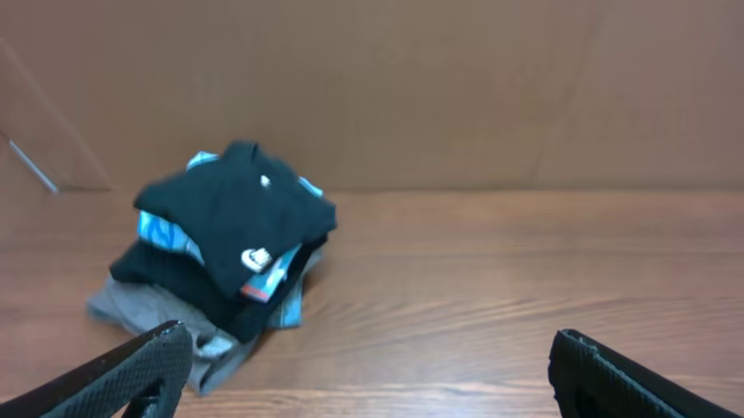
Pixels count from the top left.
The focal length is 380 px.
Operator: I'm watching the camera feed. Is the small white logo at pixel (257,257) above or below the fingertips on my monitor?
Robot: above
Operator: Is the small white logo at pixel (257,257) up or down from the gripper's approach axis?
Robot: down
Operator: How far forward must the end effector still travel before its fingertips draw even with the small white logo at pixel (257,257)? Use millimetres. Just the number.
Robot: 270
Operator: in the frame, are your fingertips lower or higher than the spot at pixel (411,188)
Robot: lower
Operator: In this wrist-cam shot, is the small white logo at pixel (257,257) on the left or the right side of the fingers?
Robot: left
